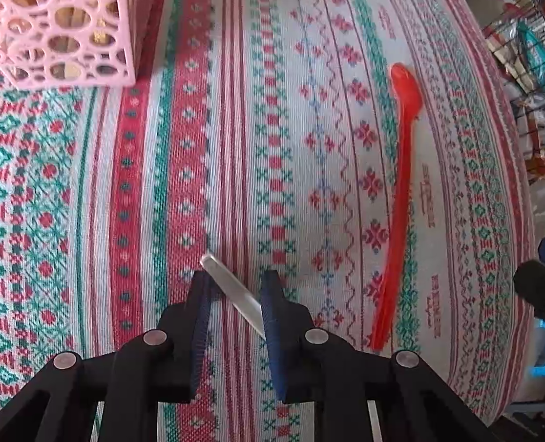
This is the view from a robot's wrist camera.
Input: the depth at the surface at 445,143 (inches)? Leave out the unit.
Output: 7.5
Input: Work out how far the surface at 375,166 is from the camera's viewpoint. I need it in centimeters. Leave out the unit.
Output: 16.4
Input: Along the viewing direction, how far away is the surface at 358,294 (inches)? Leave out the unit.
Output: 5.9
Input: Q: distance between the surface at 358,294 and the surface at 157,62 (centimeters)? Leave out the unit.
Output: 15.9
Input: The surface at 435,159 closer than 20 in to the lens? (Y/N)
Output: Y
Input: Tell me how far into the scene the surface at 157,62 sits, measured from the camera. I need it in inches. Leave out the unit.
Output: 5.0
